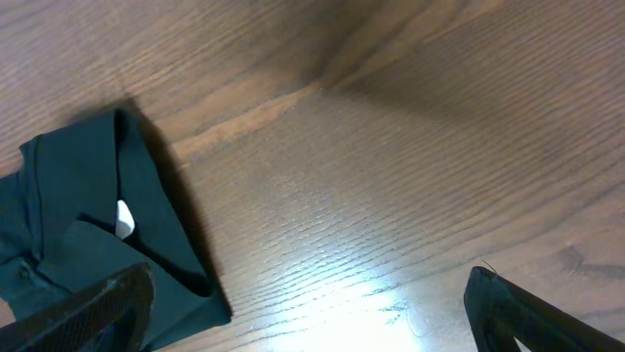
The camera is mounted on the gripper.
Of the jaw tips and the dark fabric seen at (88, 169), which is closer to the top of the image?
the dark fabric seen at (88, 169)
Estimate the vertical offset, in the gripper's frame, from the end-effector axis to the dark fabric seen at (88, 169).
2.8 centimeters down
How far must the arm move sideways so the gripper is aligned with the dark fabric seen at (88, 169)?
17.5 centimeters left
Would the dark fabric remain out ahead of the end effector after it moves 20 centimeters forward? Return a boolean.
false
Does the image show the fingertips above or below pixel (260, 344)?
above
